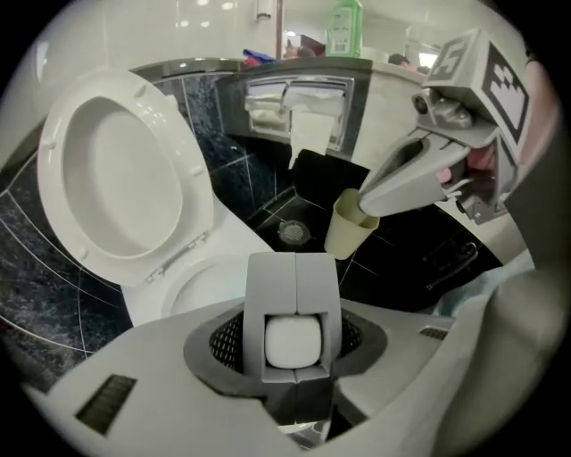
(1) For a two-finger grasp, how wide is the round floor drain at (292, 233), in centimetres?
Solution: 20.4 centimetres, roughly.
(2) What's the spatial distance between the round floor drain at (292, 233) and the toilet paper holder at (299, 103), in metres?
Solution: Close to 0.706 metres.
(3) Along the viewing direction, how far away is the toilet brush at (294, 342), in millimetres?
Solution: That's 65 millimetres.
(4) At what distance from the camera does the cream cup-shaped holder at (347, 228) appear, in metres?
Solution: The depth is 0.529 metres.
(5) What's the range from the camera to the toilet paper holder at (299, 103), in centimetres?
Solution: It's roughly 24.7 centimetres from the lens.
